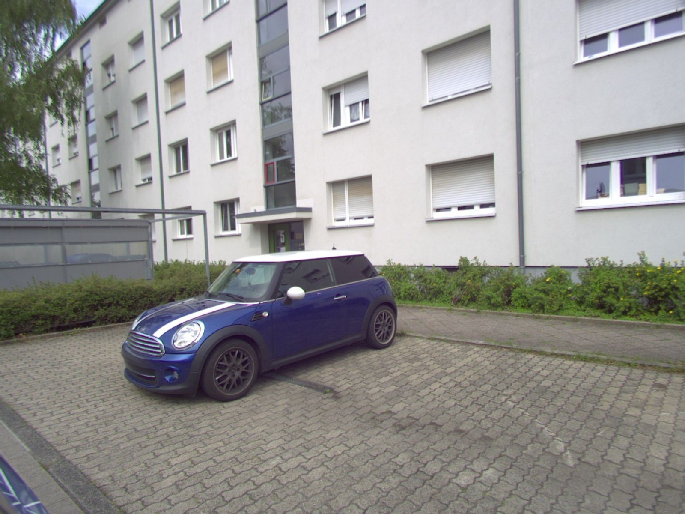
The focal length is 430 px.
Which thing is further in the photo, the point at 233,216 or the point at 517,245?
the point at 233,216

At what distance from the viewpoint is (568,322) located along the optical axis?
6801 mm

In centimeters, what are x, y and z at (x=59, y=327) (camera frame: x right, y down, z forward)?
(-543, 131, 812)

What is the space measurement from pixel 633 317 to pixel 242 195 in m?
12.4

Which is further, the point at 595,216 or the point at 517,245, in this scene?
the point at 517,245

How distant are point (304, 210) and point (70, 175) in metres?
21.9

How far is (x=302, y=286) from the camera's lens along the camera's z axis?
15.7 feet

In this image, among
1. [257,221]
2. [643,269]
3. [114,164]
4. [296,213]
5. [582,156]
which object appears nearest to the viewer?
[643,269]

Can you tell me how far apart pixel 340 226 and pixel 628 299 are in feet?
24.7

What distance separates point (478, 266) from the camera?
378 inches

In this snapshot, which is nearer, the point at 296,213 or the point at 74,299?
the point at 74,299

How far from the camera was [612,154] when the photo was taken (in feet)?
27.4

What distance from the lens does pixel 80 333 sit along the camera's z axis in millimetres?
7968

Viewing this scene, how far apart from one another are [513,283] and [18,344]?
8863mm

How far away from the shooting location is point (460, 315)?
7867mm

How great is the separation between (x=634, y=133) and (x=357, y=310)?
655 cm

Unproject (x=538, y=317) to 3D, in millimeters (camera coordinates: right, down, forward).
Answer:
(3305, 993, 7259)

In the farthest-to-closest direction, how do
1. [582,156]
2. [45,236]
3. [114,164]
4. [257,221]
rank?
[114,164]
[257,221]
[45,236]
[582,156]

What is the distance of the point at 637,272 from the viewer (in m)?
7.23

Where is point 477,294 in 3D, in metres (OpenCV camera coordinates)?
(2.73, 0.74, 8.67)

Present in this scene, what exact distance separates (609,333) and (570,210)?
3.34 m

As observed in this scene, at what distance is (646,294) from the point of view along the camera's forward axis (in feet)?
23.3

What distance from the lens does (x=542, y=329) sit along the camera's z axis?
652 centimetres
